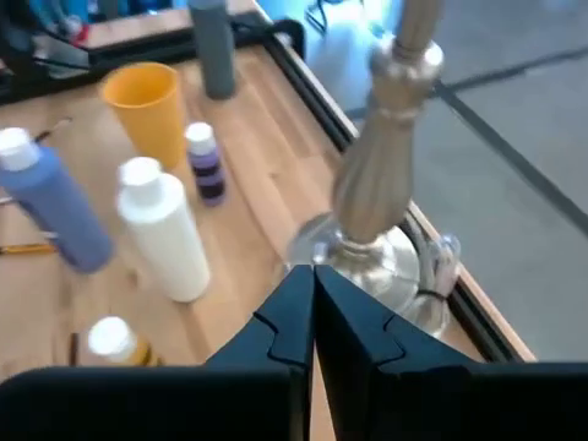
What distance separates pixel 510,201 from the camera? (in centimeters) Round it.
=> Roughly 156 centimeters.
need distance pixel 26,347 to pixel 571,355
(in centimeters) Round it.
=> Roughly 140 centimeters.
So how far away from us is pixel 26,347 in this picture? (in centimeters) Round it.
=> Roughly 36 centimeters.
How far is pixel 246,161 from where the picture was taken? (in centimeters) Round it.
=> Roughly 51 centimeters.
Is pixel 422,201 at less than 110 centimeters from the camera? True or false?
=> False.
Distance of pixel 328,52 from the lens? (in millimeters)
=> Roughly 2207 millimeters.
